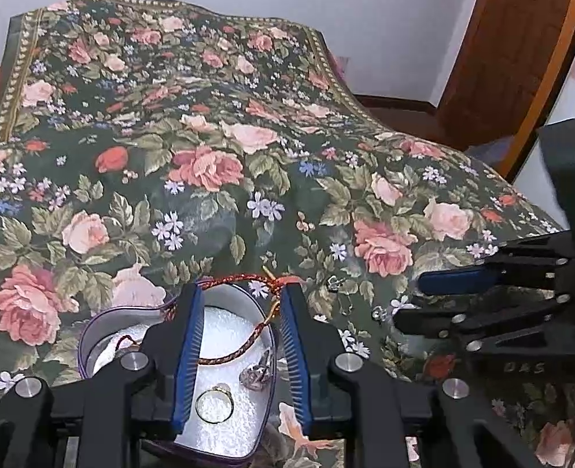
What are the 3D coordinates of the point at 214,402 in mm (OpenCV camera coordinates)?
(-32, 81, 153)

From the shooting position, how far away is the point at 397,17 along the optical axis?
1.670 metres

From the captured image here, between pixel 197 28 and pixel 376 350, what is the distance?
721 mm

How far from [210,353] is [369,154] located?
0.258m

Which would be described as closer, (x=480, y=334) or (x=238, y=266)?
(x=480, y=334)

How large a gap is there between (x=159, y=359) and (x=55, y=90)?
1.687 feet

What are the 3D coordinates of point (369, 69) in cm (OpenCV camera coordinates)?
(50.1, -94.1, 188.8)

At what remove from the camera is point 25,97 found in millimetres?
386

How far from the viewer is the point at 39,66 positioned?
16.35 inches

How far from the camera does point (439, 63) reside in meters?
2.043

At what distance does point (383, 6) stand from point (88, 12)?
1.611 meters

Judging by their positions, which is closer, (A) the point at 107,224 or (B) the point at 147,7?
(A) the point at 107,224

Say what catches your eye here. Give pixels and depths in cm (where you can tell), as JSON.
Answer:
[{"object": "red-and-gold braided cord", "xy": [228, 357]}, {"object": "gold ring", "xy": [215, 407]}, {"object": "floral bedspread", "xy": [185, 157], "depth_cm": 27.6}]

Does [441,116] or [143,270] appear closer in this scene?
[143,270]

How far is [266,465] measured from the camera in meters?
0.158

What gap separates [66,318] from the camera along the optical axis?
17.3 centimetres

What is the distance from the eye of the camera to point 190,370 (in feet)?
0.273

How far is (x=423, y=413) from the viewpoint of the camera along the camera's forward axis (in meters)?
0.069
